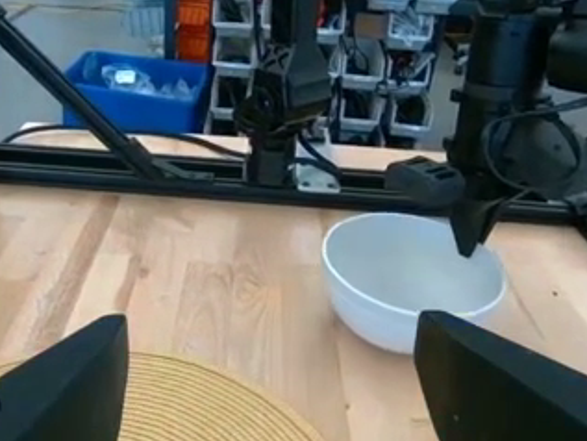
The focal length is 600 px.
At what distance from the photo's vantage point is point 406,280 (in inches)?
22.50

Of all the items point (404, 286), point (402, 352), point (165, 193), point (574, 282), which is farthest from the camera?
point (165, 193)

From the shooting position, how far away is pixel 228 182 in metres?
0.707

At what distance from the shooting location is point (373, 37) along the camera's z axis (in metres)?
2.219

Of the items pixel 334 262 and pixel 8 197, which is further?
pixel 8 197

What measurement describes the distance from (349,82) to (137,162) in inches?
65.99

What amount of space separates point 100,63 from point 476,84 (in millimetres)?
2125

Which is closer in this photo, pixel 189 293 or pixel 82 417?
pixel 82 417

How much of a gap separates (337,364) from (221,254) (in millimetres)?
179

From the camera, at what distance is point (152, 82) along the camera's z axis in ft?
7.823

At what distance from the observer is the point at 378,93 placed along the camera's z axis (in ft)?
7.518

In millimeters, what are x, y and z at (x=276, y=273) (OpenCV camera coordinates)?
(-19, 52, 596)

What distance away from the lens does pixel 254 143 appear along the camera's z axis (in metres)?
0.691

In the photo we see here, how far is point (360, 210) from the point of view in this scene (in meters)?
0.719

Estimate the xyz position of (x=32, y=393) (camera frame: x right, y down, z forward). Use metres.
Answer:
(-0.031, 0.021, 0.068)

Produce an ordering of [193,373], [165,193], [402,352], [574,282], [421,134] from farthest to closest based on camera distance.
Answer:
[421,134]
[165,193]
[574,282]
[402,352]
[193,373]

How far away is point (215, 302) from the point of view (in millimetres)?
545

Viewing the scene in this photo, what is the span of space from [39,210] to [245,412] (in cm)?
35.5

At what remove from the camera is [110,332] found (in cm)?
9.1

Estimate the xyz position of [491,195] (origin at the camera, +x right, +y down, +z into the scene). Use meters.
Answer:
(0.153, -0.019, 0.497)

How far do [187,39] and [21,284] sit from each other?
221.4 cm

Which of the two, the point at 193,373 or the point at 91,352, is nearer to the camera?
the point at 91,352

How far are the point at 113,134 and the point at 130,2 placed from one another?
2.206 m
